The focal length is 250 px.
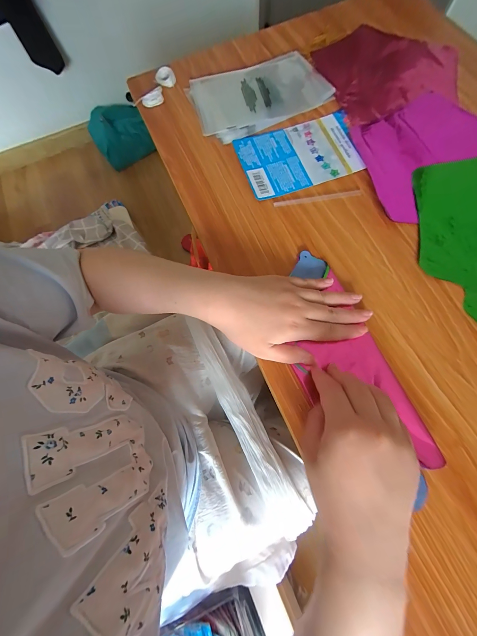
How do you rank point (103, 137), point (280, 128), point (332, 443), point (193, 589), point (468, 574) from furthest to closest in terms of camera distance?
point (103, 137) → point (193, 589) → point (280, 128) → point (468, 574) → point (332, 443)

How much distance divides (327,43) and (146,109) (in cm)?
33.2

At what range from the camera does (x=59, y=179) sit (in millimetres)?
1458

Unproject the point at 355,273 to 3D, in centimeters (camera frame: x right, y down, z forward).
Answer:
(14.4, -5.5, 30.5)

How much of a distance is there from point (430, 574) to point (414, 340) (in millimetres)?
211

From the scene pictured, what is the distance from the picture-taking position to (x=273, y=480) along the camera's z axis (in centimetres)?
41.3

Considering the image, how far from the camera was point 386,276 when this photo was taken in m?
0.303

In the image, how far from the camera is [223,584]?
18.05 inches

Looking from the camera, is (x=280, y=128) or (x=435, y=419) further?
(x=280, y=128)

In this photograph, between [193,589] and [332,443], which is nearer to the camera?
[332,443]

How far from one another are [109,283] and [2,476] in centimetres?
19.8

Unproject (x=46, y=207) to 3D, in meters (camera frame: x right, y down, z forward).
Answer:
(-1.173, -0.678, 1.518)

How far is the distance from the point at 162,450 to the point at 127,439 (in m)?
0.065

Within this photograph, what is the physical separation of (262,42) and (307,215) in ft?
1.324

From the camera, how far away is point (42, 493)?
0.200m

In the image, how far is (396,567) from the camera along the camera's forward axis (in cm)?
16.8

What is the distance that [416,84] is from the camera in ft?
1.320

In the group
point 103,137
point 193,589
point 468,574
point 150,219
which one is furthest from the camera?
point 150,219

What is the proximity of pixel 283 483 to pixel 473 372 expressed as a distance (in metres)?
0.318

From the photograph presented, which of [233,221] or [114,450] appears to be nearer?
[114,450]

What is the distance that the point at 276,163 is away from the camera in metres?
0.360

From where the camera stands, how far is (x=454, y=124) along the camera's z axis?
37.3cm

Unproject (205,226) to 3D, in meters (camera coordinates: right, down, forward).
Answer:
(-0.045, -0.124, 0.335)
